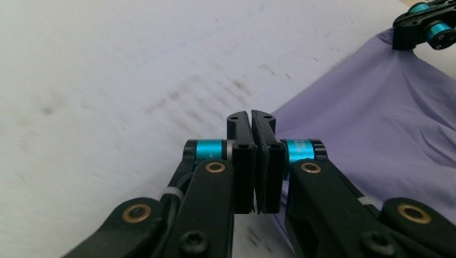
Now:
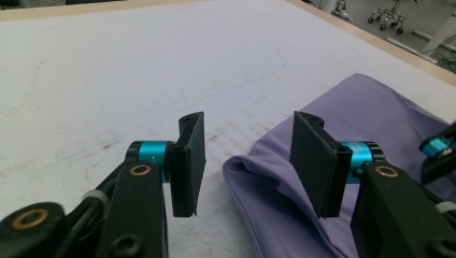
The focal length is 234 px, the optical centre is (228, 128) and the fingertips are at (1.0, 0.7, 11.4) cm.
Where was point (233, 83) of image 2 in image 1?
[202, 30]
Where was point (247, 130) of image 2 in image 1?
[214, 85]
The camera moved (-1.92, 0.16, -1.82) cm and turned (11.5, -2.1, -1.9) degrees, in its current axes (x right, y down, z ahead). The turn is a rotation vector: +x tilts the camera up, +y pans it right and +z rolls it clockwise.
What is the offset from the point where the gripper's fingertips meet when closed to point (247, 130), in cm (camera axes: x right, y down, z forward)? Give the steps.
In image 1: (214, 85)
Lens distortion: small
Corrected for the turn = (214, 85) rotated by (-11.5, 2.1, 1.9) degrees = (223, 132)
Shift in x = 223 - 247 = -24 px
Pixels from centre = 223 - 228 = -5 px
Depth = (focal length * move right - pixels from centre * move ahead) / shift = (234 * (-1.92) - (-5) * (-1.82)) / (-24) = (-449.28 - 9.1) / (-24) = -458.38 / (-24) = 19.1 cm
Right of the camera = (x - centre x) * depth / focal length = (247 - 228) * 19.1 / 234 = 1.6 cm
Down from the camera = (y - centre y) * depth / focal length = (130 - 128) * 19.1 / 234 = 0.2 cm
From the fingertips = (right, down, depth) - fingertips = (1.6, 0.2, 19.1) - (1.0, 0.7, 11.4) = (0.6, -0.5, 7.7) cm
Between the fingers? no
